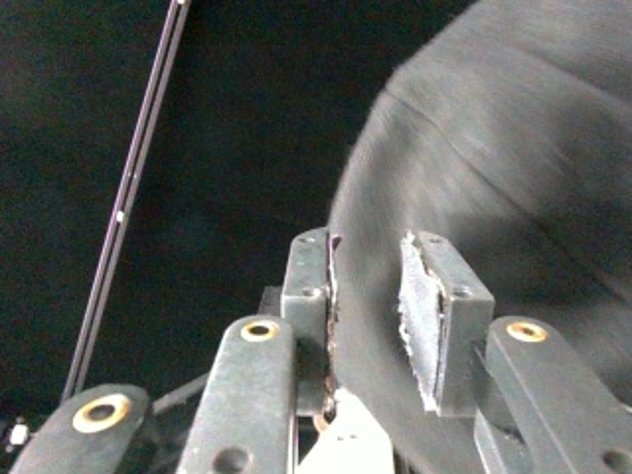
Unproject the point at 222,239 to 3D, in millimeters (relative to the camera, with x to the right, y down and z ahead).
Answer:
(-253, 8, 1171)

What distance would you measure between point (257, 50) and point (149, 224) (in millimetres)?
512

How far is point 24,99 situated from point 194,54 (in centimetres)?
38.3

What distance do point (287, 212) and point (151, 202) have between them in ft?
1.150

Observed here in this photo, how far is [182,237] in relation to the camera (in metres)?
1.141

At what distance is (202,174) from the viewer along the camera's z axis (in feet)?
3.621

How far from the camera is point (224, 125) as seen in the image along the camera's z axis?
108.1cm

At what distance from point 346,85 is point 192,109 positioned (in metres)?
0.396

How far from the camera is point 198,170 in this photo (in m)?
1.099

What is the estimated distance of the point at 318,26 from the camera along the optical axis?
3.490 feet

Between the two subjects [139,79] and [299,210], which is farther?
[299,210]

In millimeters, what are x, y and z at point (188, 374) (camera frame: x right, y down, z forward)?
(-375, 405, 1275)

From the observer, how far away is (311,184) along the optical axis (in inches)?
46.48

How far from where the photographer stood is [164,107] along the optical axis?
103.2cm

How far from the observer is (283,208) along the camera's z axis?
3.884 ft

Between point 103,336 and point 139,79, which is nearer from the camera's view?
point 139,79
